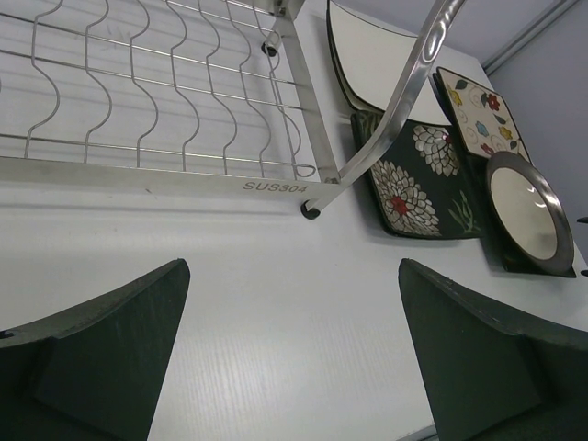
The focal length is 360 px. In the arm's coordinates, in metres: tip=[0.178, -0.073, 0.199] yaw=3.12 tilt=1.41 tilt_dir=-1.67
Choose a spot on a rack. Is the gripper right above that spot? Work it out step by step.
Rack: at (163, 96)
Where the gripper would land: (190, 346)
Error right in the image ≈ -0.069 m
Error up in the image ≈ 0.258 m
Image right, in the arm's axes = (cos(yaw), sin(yaw)) = (cos(3.12), sin(3.12)) = (-1.000, 0.022)
Image up, in the arm's axes = (-sin(yaw), cos(yaw)) = (-0.022, -1.000)
Move = error right × image right + error up × image up = -0.069 × (-1.000, 0.022) + 0.258 × (-0.022, -1.000) = (0.063, -0.260) m
New position = tip + move = (0.178, -0.073) + (0.063, -0.260) = (0.241, -0.333) m
Distance to move = √(0.063² + (-0.260)²) = 0.268 m
Lined up (within 0.02 m)? 0.268 ≥ 0.02, so no
